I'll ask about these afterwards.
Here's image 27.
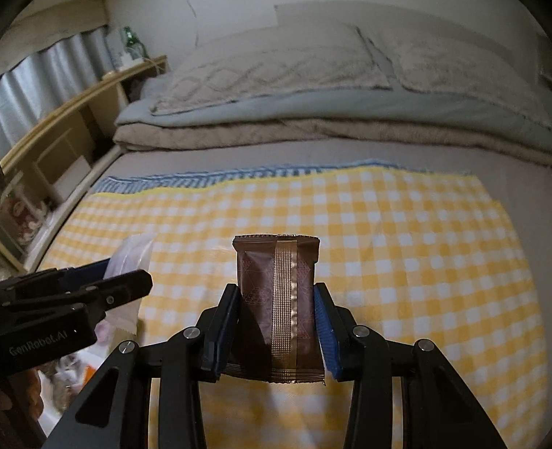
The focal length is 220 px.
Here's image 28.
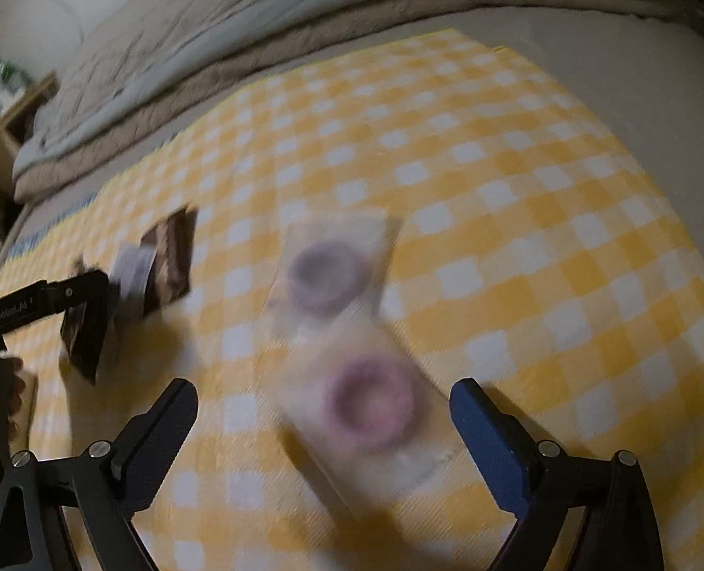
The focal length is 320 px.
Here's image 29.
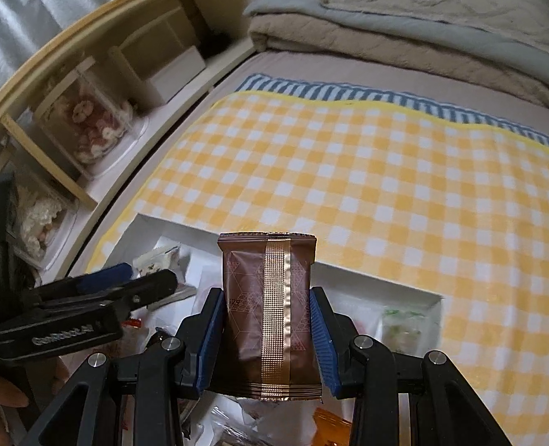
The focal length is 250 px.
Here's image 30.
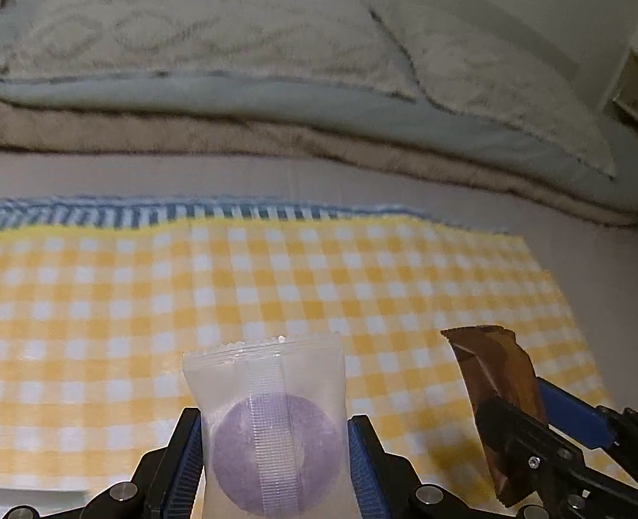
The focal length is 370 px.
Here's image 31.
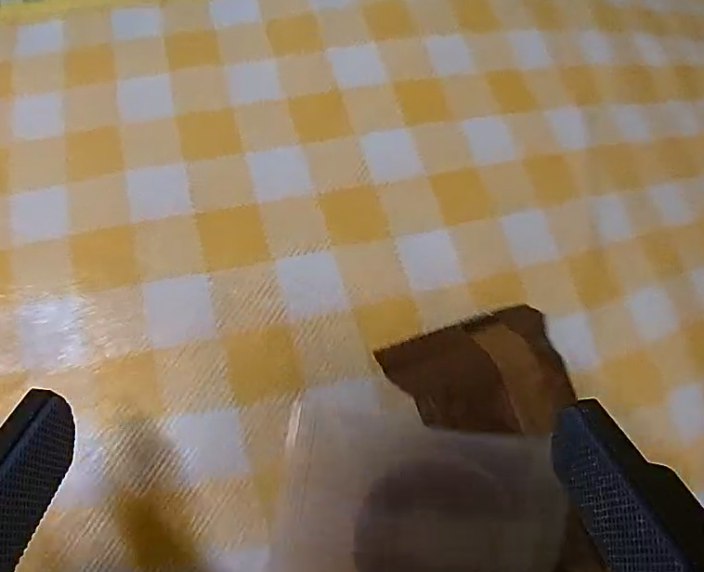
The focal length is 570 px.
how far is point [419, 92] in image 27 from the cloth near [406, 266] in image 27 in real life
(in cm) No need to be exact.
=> 46 centimetres.
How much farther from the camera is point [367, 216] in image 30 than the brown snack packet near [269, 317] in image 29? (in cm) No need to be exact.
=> 26 centimetres.
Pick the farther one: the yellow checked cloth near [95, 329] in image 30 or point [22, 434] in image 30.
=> The yellow checked cloth near [95, 329] in image 30.
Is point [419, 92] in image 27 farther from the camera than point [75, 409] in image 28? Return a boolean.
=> True
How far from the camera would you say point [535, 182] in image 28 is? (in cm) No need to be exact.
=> 15 centimetres.
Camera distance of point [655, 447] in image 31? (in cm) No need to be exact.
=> 18 centimetres.
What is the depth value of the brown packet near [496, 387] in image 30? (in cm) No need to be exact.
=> 14 centimetres.
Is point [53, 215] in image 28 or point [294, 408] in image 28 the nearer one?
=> Point [294, 408] in image 28.
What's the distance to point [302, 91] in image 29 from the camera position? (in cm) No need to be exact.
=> 39 centimetres.
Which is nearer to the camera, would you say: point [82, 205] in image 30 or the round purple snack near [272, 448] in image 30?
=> The round purple snack near [272, 448] in image 30.
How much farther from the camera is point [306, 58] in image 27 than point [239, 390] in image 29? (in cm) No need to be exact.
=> 40 centimetres.
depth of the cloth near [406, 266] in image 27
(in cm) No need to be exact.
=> 24 centimetres.
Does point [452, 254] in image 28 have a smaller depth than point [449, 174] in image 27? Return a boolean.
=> True
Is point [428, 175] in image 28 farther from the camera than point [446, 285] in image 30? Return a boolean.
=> False
